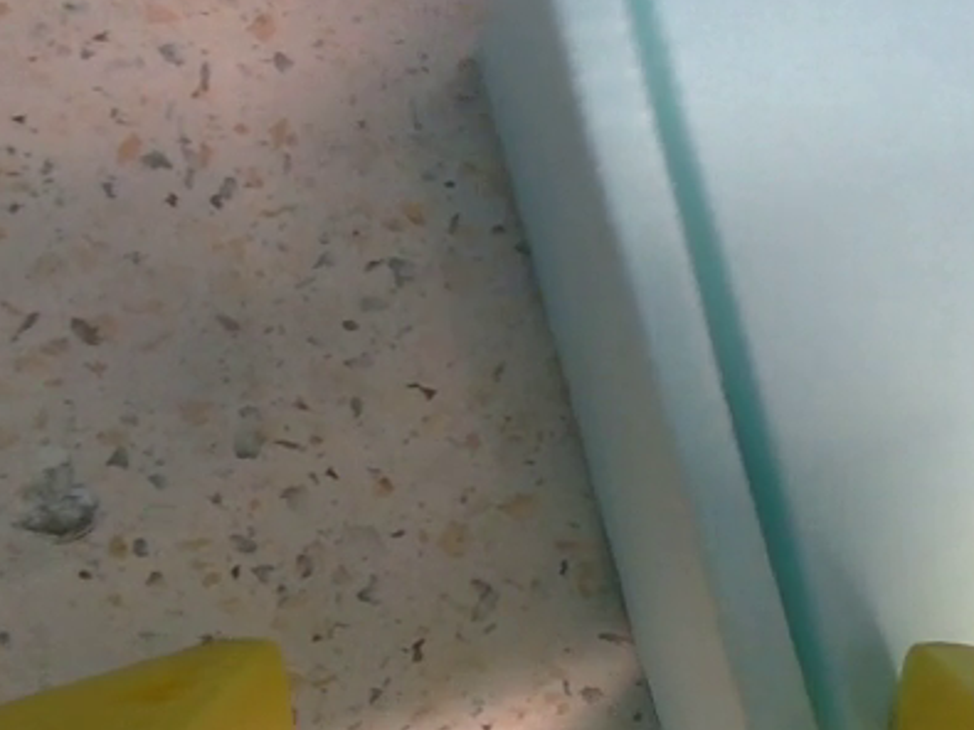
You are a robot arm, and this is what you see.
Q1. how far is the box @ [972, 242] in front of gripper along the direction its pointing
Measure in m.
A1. Close to 0.026 metres.

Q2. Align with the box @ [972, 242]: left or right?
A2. right

